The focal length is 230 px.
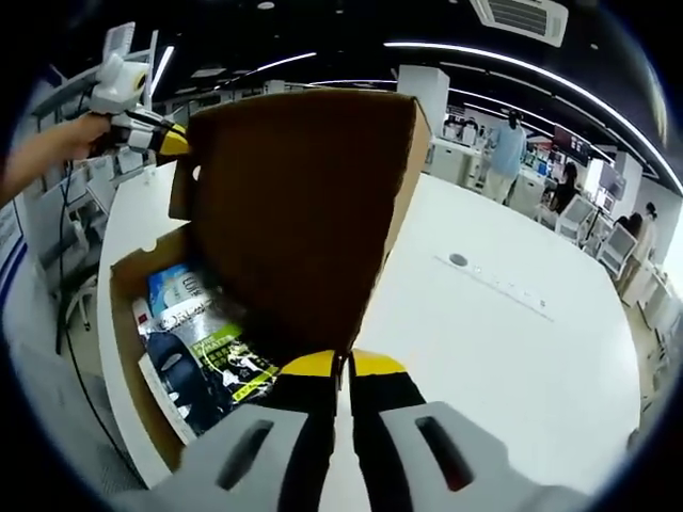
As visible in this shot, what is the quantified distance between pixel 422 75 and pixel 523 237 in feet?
18.349

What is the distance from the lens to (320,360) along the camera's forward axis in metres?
0.097

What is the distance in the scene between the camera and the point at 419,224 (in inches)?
20.24

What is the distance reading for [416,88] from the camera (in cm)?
419.2

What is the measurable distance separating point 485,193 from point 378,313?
2.711m

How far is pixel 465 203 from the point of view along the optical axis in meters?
0.681

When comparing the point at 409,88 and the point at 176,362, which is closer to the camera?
the point at 176,362

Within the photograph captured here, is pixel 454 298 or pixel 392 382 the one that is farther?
pixel 454 298

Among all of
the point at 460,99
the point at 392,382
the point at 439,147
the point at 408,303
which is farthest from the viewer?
the point at 460,99

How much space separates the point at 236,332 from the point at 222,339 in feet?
0.053

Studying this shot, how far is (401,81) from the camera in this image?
14.101ft

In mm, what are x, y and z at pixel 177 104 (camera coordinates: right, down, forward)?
(-4508, -4061, 3858)

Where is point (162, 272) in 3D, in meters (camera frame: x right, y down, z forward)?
(-0.271, 0.030, 0.259)

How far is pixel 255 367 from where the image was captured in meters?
0.160

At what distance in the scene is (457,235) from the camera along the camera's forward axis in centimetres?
48.8

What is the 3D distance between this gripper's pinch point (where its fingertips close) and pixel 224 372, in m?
0.117

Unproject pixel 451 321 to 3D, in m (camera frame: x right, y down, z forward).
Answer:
(0.156, 0.099, 0.284)

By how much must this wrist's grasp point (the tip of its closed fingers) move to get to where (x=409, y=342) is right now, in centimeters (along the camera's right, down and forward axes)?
(7.2, 5.8, 12.9)

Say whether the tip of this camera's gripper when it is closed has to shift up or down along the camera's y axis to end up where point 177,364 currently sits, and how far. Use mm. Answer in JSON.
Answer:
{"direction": "down", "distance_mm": 41}

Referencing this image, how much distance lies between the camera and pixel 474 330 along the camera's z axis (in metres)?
0.270

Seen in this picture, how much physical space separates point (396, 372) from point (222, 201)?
0.224 m

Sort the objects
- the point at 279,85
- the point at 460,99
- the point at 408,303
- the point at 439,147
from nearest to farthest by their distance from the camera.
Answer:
1. the point at 408,303
2. the point at 439,147
3. the point at 460,99
4. the point at 279,85

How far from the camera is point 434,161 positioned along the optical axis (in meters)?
2.752

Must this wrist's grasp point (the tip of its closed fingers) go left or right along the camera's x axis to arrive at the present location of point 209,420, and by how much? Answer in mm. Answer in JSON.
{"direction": "left", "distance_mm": 106}

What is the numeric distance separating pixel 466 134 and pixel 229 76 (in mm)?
6337

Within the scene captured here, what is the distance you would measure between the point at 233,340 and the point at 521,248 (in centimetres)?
66.2

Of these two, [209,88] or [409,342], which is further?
[209,88]
